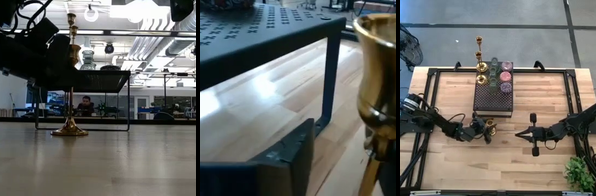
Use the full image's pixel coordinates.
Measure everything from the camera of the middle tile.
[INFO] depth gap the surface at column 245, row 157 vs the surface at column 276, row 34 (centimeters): 8.4
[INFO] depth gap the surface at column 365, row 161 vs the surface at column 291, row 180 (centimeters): 13.3
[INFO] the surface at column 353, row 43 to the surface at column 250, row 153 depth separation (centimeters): 33.6
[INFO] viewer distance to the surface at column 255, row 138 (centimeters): 23.3
